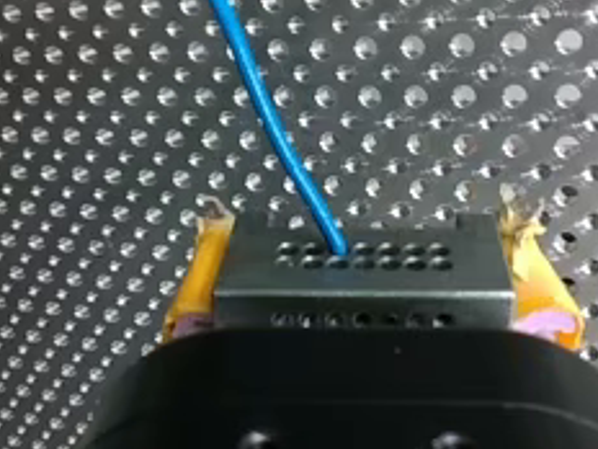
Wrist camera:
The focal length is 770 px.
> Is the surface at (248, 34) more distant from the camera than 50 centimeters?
No
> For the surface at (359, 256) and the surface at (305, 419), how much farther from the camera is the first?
Approx. 3.8 centimeters
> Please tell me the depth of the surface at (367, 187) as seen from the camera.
Approx. 33.7 centimeters
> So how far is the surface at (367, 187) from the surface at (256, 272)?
Approx. 22.8 centimeters
